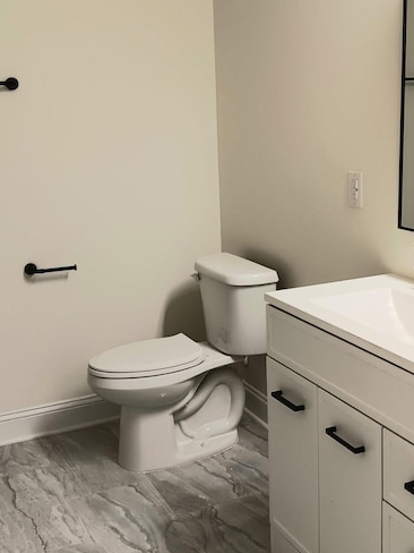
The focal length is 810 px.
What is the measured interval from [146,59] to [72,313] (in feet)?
3.53

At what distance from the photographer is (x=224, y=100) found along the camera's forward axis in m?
3.38

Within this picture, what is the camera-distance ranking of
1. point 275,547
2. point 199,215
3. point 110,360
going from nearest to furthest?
1. point 275,547
2. point 110,360
3. point 199,215

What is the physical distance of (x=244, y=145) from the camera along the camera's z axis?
3.25 metres

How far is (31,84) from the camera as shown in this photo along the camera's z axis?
3.12 meters

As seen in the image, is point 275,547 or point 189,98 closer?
point 275,547

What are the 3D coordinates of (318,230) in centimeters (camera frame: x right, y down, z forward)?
(39, -16, 279)

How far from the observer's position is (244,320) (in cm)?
298

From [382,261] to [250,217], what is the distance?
35.8 inches

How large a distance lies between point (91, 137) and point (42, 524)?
1.47 metres

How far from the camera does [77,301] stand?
132 inches

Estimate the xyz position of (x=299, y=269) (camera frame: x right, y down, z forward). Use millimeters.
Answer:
(338, -27, 2952)

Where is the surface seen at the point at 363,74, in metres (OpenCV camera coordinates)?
(0.48, -0.62, 2.44)

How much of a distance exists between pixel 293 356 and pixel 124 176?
149 cm

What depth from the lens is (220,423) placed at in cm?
320

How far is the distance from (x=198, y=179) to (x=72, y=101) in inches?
24.6

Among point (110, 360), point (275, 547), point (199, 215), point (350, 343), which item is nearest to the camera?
point (350, 343)

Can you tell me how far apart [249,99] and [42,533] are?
1.74m

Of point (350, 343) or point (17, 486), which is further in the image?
point (17, 486)

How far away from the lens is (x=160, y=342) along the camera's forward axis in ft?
10.3

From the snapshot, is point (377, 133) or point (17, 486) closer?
point (377, 133)

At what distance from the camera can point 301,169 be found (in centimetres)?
285

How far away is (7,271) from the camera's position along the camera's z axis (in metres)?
3.20
